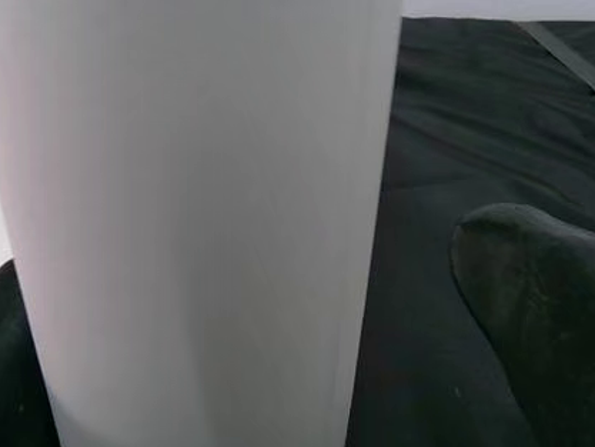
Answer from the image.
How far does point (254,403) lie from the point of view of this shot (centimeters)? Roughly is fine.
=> 6 cm
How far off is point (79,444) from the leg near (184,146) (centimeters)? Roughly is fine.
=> 4 cm
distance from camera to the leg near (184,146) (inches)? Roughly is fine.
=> 2 in
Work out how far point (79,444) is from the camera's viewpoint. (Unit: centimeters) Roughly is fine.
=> 6 cm
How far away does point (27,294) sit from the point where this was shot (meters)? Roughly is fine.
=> 0.06 m
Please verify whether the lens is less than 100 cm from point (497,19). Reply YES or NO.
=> YES
